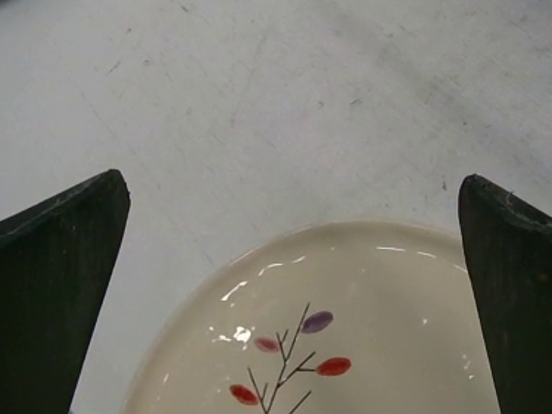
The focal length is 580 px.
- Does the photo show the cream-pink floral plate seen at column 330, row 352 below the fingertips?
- Yes.
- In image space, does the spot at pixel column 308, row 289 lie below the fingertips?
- Yes.
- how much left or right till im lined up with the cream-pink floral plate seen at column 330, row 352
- Right 1.3 centimeters.
